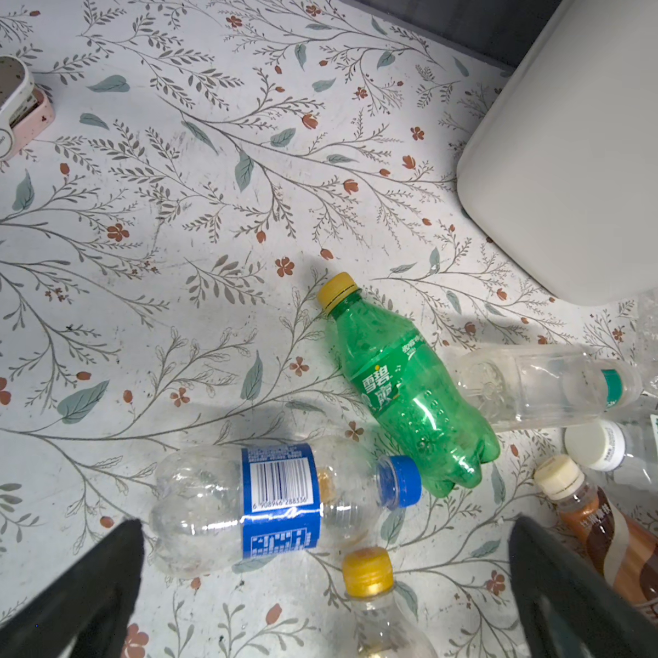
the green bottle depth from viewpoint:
9.4 inches
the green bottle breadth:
2.2 inches
